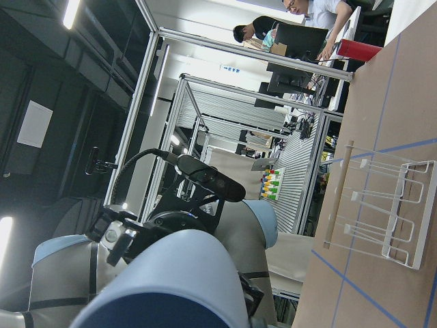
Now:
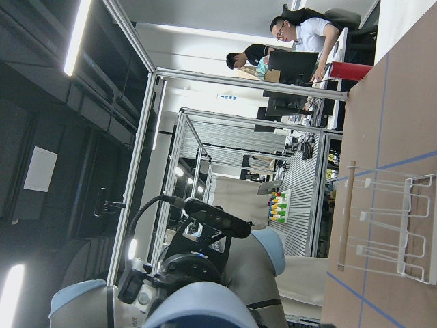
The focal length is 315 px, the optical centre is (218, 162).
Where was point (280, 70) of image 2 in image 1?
[287, 44]
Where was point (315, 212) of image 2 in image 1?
[307, 192]
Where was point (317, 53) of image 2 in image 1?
[326, 30]
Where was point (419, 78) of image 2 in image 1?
[430, 62]
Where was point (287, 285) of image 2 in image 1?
[271, 259]
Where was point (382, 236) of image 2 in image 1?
[371, 219]
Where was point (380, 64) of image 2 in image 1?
[390, 46]
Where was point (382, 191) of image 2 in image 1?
[376, 175]
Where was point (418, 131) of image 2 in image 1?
[422, 116]
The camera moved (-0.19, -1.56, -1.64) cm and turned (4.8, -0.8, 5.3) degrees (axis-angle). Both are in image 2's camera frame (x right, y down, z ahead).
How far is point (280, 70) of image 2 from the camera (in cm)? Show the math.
Match in image 1: (287, 44)
Lens distortion: small
With the camera's turn undone = (287, 44) rotated by (-4.8, 0.8, -5.3) degrees = (280, 67)
Disparity in y = 67 − 70 = -3 px, too small to triangulate
Depth by eye ≈ 222.2 cm
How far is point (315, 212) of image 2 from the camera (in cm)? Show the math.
Match in image 1: (307, 192)
Lens distortion: small
With the camera's turn undone = (307, 192) rotated by (-4.8, 0.8, -5.3) degrees = (316, 210)
Disparity in y = 210 − 212 = -2 px, too small to triangulate
Depth by eye ≈ 195.5 cm
